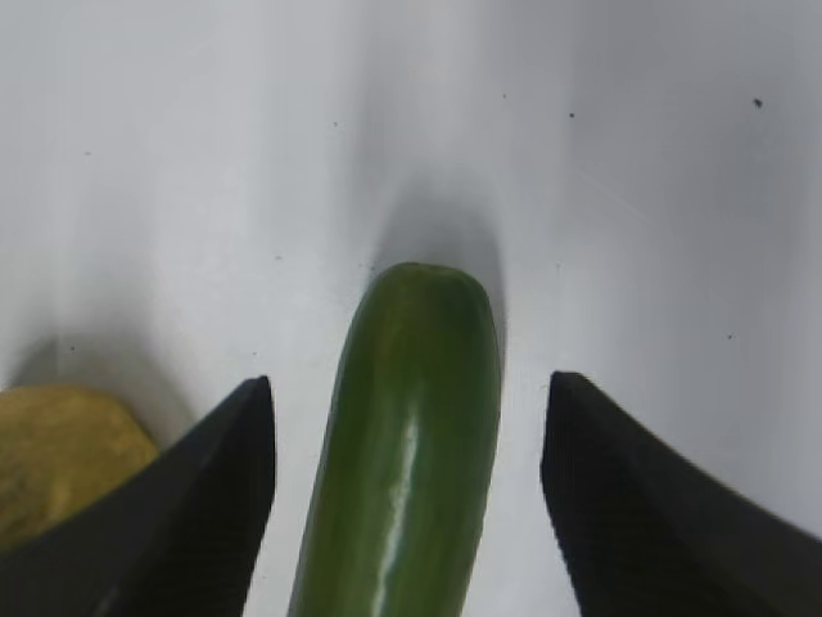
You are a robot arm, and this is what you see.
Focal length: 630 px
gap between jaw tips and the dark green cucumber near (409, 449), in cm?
The dark green cucumber near (409, 449) sits 3.3 centimetres from the gripper's fingertips.

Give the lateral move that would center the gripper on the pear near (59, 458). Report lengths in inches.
The TCP must translate sideways to align with the pear near (59, 458), by 3.4 inches left.

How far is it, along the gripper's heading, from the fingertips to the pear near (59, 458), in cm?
The approach-axis offset between the TCP and the pear near (59, 458) is 2.9 centimetres.

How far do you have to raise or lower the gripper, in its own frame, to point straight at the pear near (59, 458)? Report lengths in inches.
The gripper's vertical error to the pear near (59, 458), expressed in its own frame, is 1.2 inches down.

